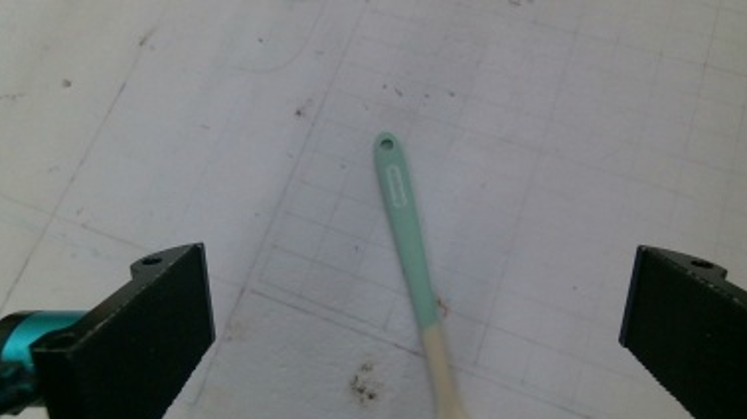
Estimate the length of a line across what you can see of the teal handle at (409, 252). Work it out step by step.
Real size: about 10.6 cm
Endpoints: (384, 132), (425, 326)
Size in the image = sqrt((425 - 384)^2 + (326 - 132)^2) = 198 px
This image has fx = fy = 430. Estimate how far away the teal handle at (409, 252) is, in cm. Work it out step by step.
Depth = focal length * real size / size in the image = 430 * 10.6 / 198 = 23.0 cm
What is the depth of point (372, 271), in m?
0.225
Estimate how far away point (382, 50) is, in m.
0.256
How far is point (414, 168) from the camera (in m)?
0.237
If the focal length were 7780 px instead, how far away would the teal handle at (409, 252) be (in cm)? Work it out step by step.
Depth = focal length * real size / size in the image = 7780 * 10.6 / 198 = 416.5 cm
